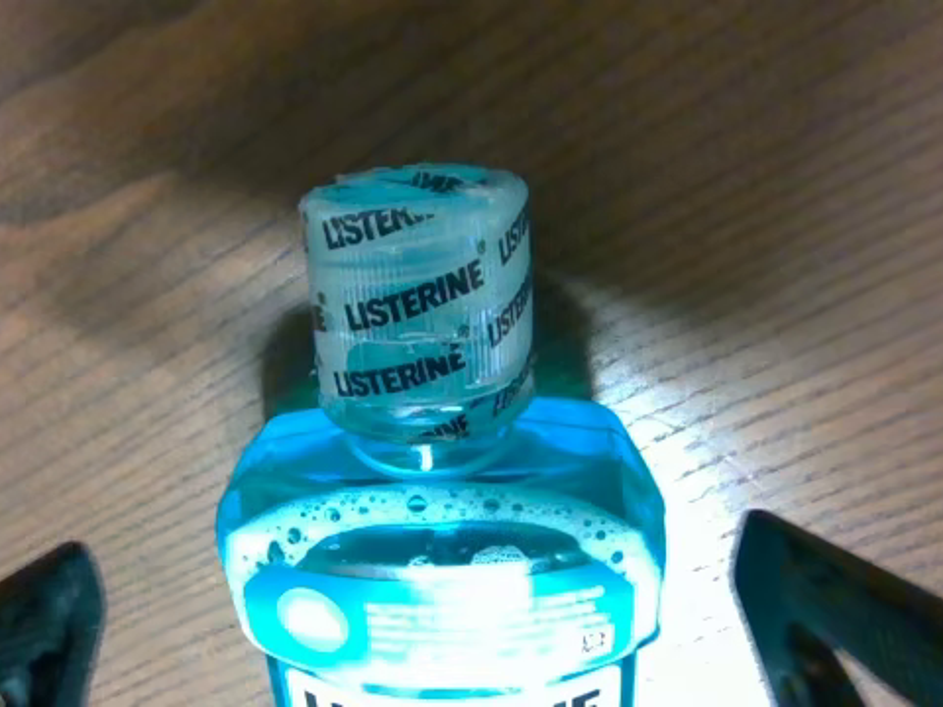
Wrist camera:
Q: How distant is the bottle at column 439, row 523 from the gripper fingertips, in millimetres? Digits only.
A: 13
